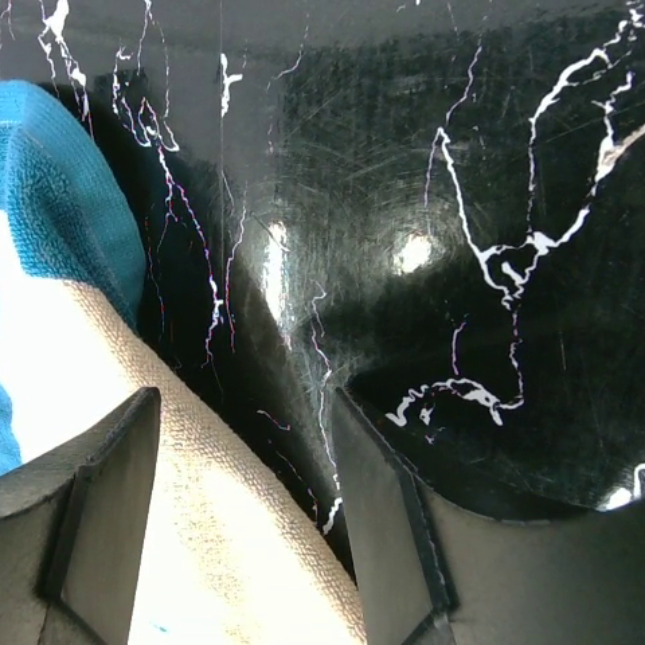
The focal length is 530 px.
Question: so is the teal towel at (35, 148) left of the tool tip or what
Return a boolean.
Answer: True

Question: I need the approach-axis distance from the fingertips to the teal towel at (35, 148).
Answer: ~0.070 m.

